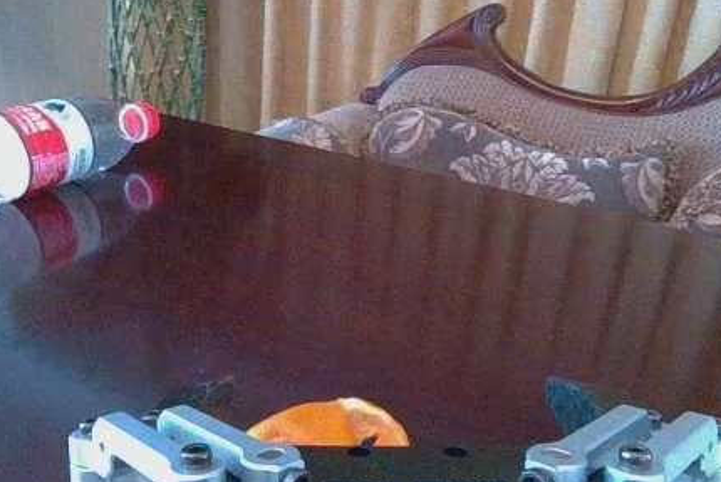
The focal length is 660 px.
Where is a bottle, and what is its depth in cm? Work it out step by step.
Location: (15, 155)
Edges: (14, 106), (32, 193)
Apparent span = √((32 - 14)² + (193 - 106)²) = 89 px
Physical span ≈ 6.0 cm
Depth = focal length × physical span / apparent span = 660 × 6.0 / 89 = 44.5 cm
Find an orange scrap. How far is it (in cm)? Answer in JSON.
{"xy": [327, 424], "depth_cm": 23.2}
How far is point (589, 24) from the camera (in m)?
2.037
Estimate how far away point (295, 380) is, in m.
0.298
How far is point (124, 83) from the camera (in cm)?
210.1
